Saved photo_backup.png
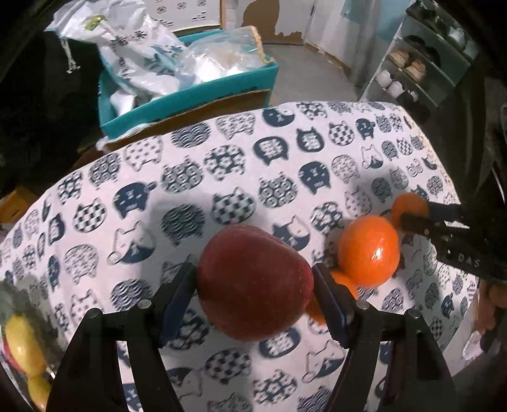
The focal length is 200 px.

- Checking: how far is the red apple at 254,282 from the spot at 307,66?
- About 139.5 centimetres.
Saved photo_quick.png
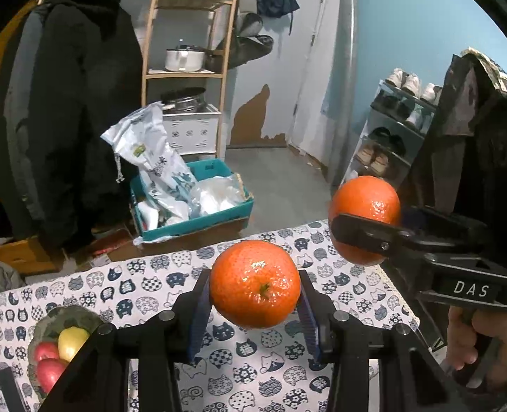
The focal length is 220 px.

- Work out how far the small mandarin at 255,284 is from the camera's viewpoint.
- About 8.6 centimetres.
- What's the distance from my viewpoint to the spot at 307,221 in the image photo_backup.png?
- Somewhere near 18.7 centimetres.
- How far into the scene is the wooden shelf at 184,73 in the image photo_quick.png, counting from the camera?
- That's 60.7 centimetres.
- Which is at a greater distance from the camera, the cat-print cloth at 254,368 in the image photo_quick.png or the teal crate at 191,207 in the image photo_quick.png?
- The teal crate is the more distant one.
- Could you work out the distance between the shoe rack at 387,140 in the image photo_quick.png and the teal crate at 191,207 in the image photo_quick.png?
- Just about 107.9 centimetres.
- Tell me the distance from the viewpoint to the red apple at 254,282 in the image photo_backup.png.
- The depth is 8.2 centimetres.
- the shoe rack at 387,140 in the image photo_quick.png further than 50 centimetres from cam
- yes
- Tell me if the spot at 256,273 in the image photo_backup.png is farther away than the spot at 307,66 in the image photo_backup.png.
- no
